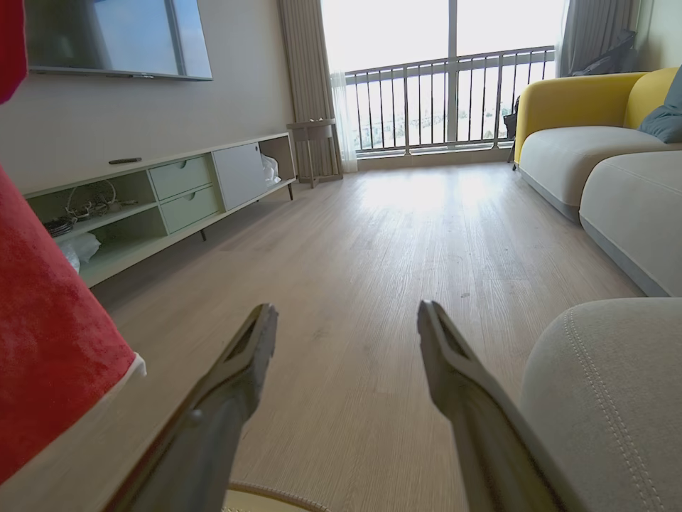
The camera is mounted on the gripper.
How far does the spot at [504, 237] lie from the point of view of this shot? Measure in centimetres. Close to 158.6 centimetres.
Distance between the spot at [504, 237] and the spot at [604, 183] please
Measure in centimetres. 43.8 centimetres or so.
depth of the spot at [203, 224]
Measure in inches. The spot at [203, 224] sits about 69.8 inches away.
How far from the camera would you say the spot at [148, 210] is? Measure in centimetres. Close to 152.2 centimetres.
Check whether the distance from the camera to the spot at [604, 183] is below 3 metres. yes
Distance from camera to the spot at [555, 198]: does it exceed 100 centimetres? yes
